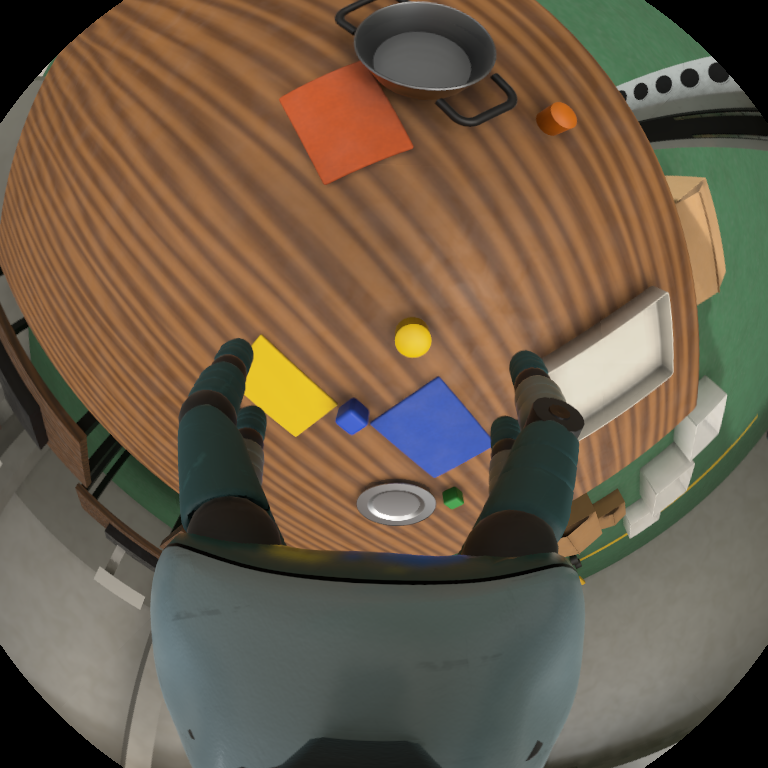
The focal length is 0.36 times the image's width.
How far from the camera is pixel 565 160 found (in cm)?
19.3

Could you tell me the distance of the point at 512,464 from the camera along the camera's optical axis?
0.06 metres

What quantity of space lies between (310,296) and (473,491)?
428mm

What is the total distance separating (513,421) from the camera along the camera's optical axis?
13.0 centimetres

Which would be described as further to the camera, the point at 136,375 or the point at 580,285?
the point at 136,375

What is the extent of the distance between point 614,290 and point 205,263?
52.8cm

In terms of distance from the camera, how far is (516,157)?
0.666 feet

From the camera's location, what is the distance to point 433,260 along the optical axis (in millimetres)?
275

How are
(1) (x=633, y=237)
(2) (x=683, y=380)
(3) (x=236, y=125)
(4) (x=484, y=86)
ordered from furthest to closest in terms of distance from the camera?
(2) (x=683, y=380)
(1) (x=633, y=237)
(3) (x=236, y=125)
(4) (x=484, y=86)

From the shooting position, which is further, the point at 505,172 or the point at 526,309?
the point at 526,309

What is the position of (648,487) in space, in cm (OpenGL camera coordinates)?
(231.7, -90.7, -154.3)

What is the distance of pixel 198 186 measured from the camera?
22.3 cm

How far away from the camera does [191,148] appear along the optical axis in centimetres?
19.3

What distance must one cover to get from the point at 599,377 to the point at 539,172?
29.7cm

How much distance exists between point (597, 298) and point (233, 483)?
1.326ft

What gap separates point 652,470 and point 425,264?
2.76 m

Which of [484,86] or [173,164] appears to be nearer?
[484,86]

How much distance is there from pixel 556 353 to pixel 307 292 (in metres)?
0.32

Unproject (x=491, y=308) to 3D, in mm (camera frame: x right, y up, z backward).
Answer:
(124, 87, -299)

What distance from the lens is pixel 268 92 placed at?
166mm

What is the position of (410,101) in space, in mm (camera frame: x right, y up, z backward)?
(27, 287, -179)

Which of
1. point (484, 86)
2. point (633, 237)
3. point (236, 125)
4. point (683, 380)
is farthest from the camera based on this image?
point (683, 380)

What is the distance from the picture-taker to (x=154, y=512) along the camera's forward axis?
8.173ft
